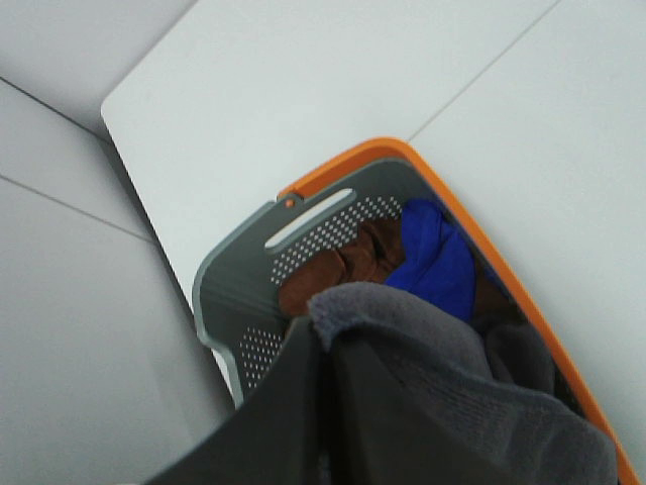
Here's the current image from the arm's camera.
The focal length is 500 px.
point 245,121 z-depth: 0.833 m
greater camera distance (the blue cloth at 434,258, point 534,322): the blue cloth at 434,258
extra camera distance point 287,94 compared to point 23,423: 0.383 m
camera depth of the brown cloth at 334,268: 0.568 m
estimated depth of point 642,184: 0.518 m
distance the blue cloth at 434,258 to the brown cloth at 334,268: 0.117 m
point 29,298 distance from lens: 0.537 m
